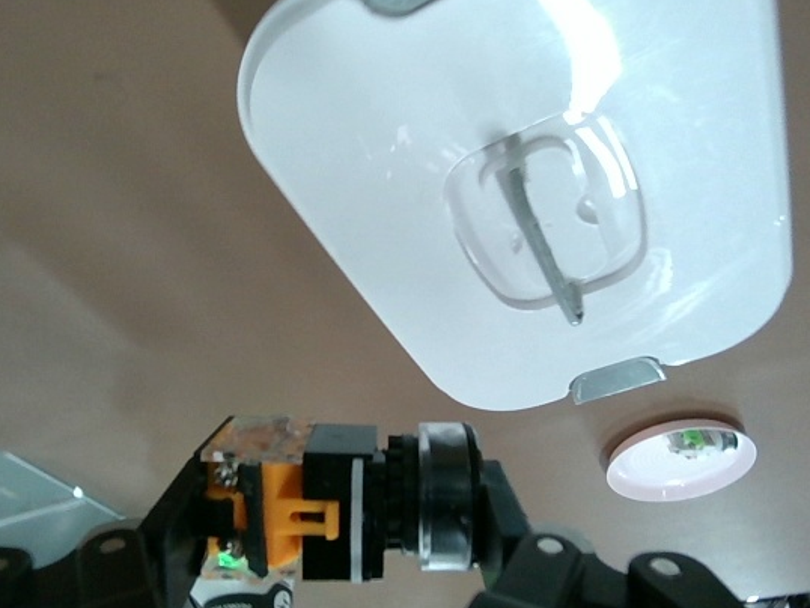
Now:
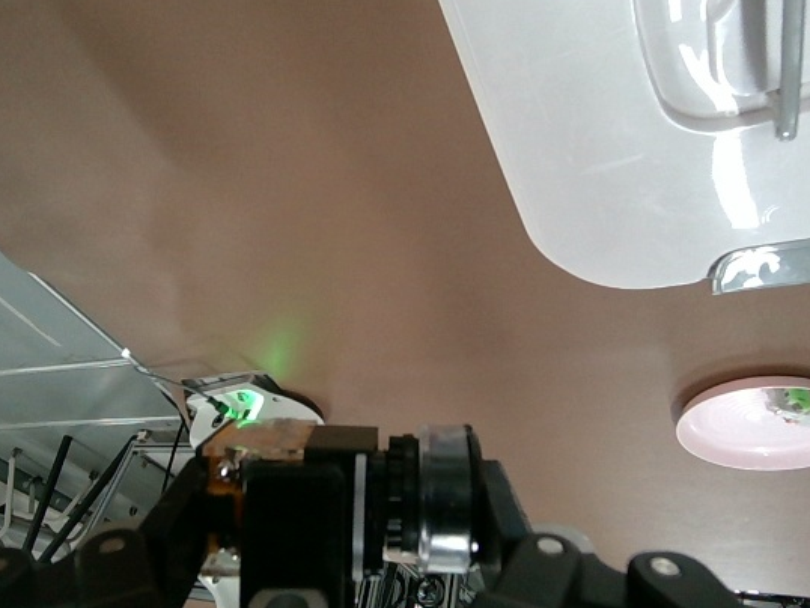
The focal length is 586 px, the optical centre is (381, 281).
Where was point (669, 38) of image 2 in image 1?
[492, 261]
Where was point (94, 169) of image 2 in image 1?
[64, 360]
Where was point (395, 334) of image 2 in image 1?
hidden
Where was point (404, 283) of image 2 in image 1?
[352, 405]
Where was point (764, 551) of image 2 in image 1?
[715, 564]
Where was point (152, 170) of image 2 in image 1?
[118, 353]
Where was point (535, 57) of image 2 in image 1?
[408, 285]
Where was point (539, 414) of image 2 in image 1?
hidden
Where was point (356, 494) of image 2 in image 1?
moved
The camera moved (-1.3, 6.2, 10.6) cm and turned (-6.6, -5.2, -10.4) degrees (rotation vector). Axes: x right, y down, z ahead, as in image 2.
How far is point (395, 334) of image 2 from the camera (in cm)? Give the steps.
In image 1: hidden, so can't triangulate
Depth ≈ 66.7 cm
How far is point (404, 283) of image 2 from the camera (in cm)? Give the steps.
In image 1: (352, 405)
Lens distortion: small
With the camera's turn undone = (352, 405) rotated by (6.6, 5.2, 10.4) degrees = (390, 334)
Shift in y = 334 − 283 = 51 px
Pixels from centre = 334 − 281 = 53 px
Depth = (focal length × move down − pixels from centre × move ahead) ÷ shift = (586 × 6.2 − 53 × 10.6) ÷ 51 = (3633.2 − 561.8) ÷ 51 = 3071.4 ÷ 51 = 60.2 cm
